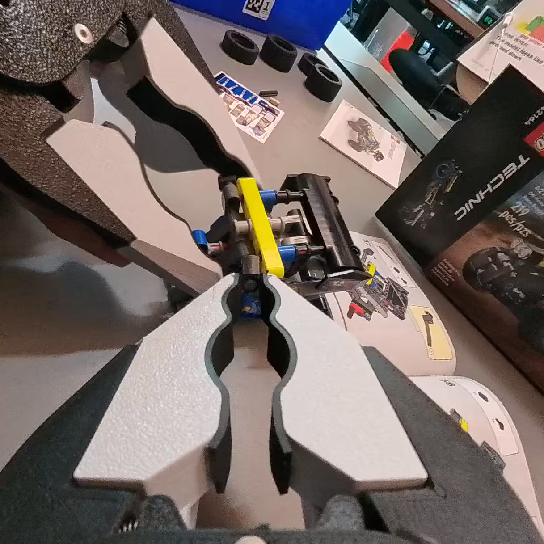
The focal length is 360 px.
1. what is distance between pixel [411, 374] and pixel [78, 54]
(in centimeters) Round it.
About 24cm.
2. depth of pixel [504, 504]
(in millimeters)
About 59mm.
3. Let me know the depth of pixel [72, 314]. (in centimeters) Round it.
About 16cm.
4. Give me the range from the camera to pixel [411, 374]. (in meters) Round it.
About 0.24m.
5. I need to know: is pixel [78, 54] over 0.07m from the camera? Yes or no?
Yes.
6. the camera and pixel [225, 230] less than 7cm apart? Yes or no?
No.
